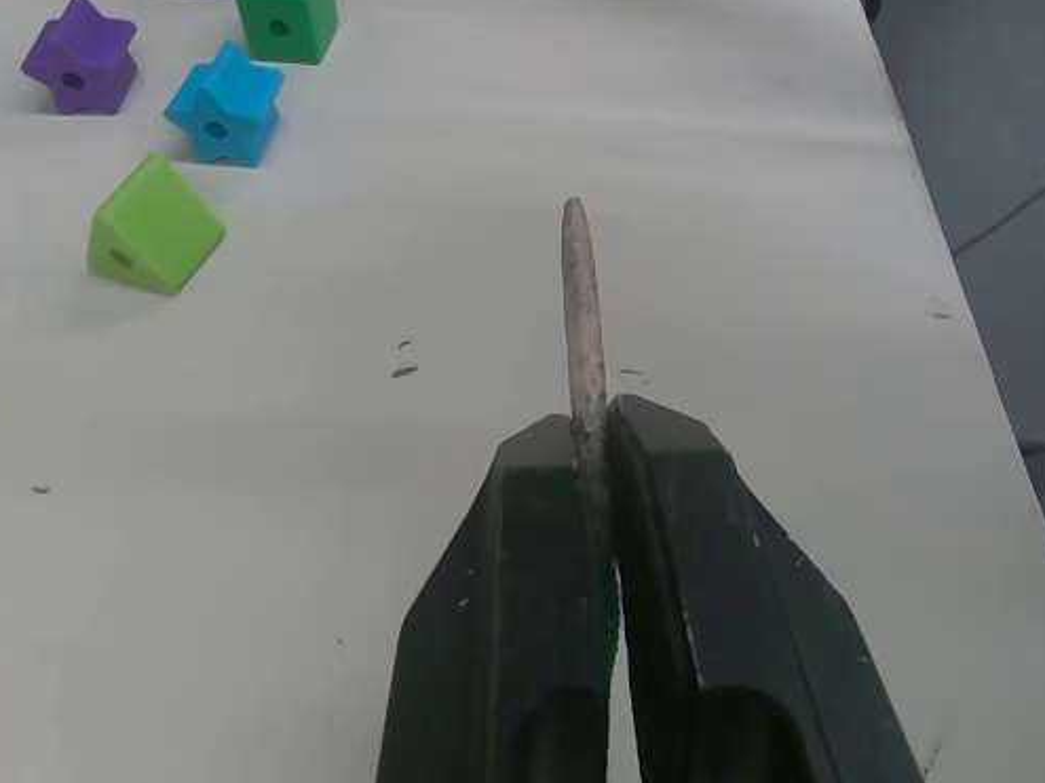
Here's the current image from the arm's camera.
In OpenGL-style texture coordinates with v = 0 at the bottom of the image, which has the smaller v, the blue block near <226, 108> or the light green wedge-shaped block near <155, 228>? the light green wedge-shaped block
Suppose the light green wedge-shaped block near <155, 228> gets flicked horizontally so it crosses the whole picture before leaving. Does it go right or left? right
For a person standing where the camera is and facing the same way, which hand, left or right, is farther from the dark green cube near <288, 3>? right
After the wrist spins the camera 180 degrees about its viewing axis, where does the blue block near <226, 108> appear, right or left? right
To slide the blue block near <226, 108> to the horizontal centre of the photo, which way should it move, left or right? right
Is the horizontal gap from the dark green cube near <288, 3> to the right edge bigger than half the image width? yes
